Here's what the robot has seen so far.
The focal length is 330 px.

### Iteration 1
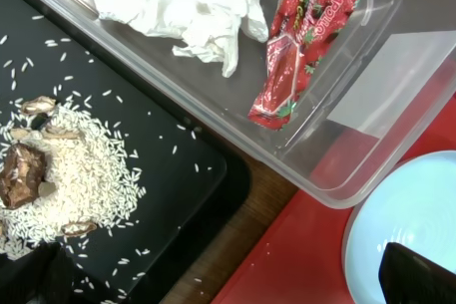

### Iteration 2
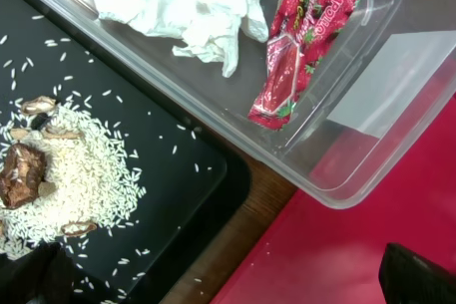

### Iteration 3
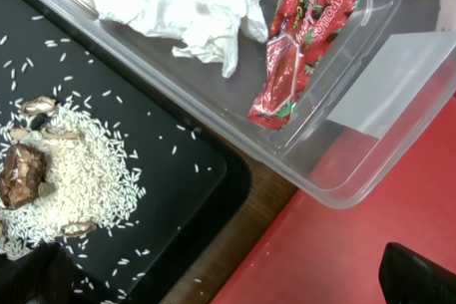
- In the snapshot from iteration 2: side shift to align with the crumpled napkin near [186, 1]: 0.023m to the left
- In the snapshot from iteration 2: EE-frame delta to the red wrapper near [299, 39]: 0.056m to the right, 0.037m up, 0.175m forward
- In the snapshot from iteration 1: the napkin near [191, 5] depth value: 0.203m
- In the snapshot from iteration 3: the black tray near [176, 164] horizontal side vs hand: left
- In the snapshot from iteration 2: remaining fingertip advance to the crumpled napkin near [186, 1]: 0.152m
